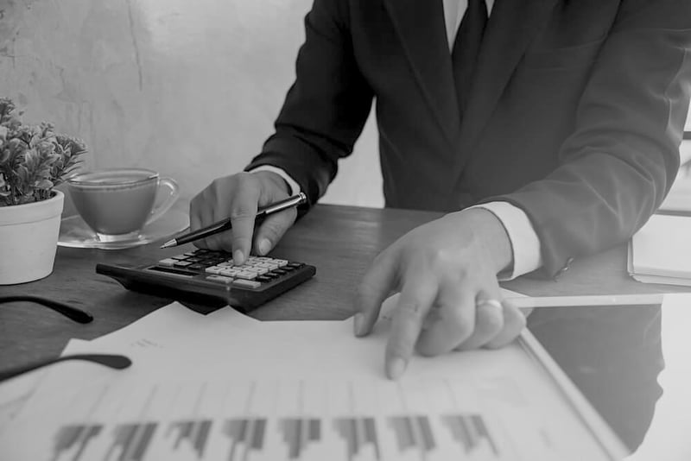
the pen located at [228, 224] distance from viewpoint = 87.3 cm
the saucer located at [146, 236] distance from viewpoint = 96.2 cm
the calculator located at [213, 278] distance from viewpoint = 76.9 cm
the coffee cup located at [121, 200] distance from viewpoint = 91.6 cm
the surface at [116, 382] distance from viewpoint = 64.3 cm
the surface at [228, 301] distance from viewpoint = 73.4 cm
